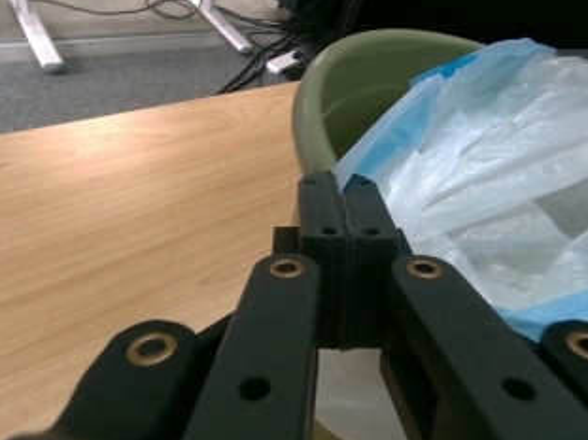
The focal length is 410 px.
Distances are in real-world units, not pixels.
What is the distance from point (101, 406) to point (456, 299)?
5.4 centimetres

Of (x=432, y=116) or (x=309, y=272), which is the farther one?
(x=432, y=116)

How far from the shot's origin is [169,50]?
1.672 metres

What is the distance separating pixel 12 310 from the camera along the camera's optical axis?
26.9cm

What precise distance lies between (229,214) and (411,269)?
301 millimetres

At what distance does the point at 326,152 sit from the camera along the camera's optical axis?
147 millimetres

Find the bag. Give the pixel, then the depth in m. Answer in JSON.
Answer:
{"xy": [560, 170], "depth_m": 0.158}

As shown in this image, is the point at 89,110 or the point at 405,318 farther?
the point at 89,110

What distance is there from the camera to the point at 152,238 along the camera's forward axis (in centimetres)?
33.0

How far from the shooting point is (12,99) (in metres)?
1.272

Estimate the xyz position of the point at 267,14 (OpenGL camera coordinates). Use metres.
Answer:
(-0.136, 1.075, -2.135)

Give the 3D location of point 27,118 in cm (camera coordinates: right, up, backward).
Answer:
(-78.8, 30.3, -123.4)

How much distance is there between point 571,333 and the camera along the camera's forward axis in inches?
2.33

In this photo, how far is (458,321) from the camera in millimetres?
62

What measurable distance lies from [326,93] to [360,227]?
0.387ft

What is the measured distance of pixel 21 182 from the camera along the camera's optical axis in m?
0.334

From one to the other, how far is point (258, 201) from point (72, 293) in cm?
16.9

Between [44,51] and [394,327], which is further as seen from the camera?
[44,51]
